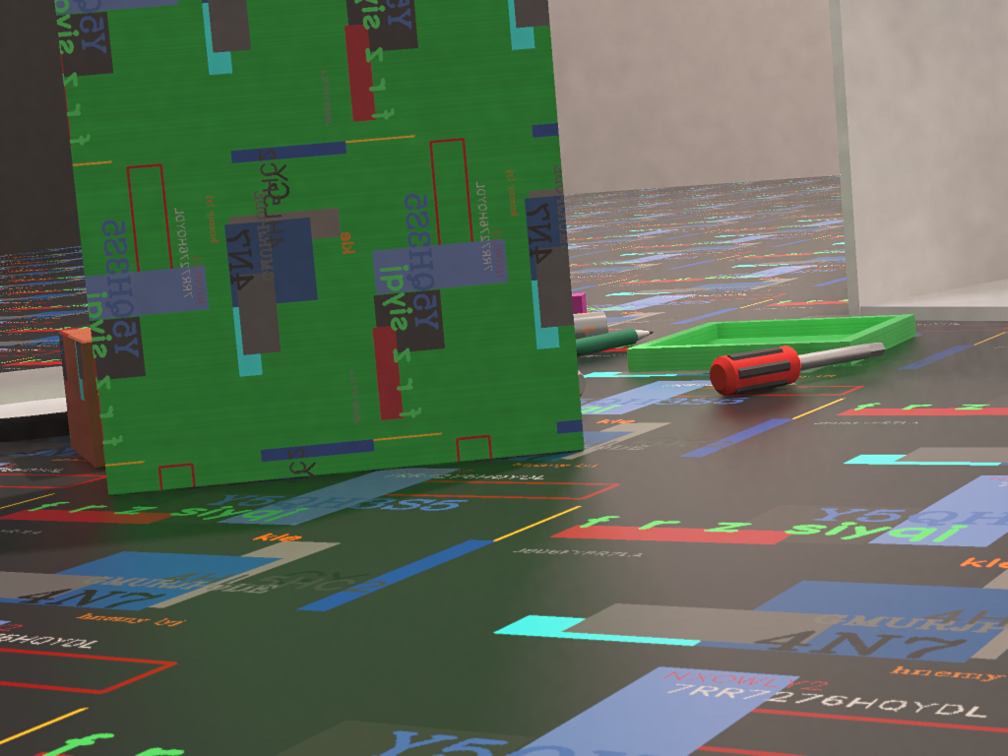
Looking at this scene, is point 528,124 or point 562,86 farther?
point 562,86

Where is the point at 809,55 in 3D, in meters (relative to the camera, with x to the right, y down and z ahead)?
(0.699, -0.737, 4.519)

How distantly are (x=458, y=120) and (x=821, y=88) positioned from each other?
386.4 cm

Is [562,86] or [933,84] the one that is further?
[562,86]

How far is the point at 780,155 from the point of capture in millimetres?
4590

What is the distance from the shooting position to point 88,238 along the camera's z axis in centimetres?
76.0

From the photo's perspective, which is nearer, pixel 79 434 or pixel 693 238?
pixel 79 434

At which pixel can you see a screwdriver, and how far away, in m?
(778, 366), 0.913 m

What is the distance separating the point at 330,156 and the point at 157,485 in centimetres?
14.5

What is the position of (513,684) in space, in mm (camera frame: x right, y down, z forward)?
(2, 70, 451)

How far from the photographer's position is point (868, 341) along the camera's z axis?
3.323 feet

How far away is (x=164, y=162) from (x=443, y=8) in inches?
4.82

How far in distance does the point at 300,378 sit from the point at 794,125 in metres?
3.907

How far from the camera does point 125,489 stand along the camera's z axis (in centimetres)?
77.2

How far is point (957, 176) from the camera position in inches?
49.99

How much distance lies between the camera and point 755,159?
462.4cm

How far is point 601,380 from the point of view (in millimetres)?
1012

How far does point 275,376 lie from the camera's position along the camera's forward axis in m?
0.771
